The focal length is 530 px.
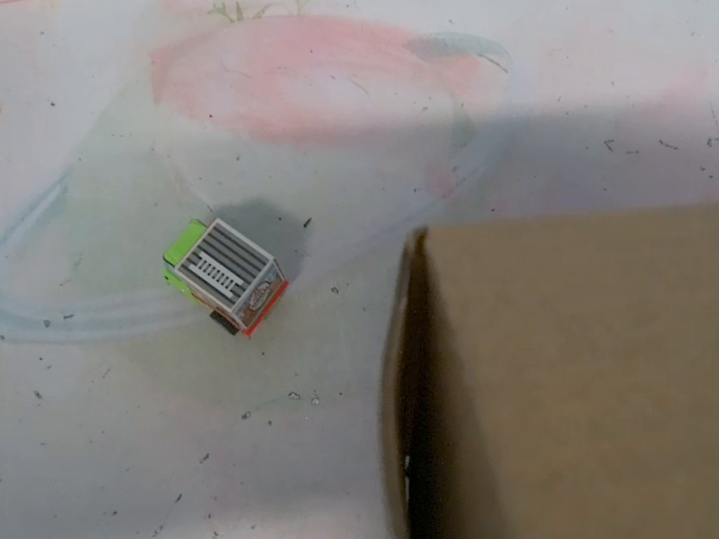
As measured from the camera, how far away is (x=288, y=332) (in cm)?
24.1

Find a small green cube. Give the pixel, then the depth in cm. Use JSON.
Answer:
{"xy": [225, 275], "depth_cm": 21.2}

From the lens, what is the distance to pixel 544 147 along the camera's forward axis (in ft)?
0.898

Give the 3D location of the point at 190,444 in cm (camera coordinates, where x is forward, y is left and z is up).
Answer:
(22.4, 7.0, -7.0)

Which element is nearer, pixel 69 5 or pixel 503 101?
pixel 503 101

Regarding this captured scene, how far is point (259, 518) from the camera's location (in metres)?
0.211

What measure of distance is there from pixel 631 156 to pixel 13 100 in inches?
12.18

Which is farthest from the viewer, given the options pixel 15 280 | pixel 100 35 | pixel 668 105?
pixel 100 35

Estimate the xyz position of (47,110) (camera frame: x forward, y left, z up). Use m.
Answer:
(0.293, 0.150, 0.070)

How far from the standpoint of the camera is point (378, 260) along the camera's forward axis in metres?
0.253

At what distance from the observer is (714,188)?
26.1 centimetres

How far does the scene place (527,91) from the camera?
287 millimetres

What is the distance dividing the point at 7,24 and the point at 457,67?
0.757 feet

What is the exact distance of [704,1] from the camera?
307mm

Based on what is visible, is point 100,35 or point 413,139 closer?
point 413,139

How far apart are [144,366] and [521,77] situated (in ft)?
0.754

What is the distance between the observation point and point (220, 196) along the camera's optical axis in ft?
0.885

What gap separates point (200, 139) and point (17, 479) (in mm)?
162
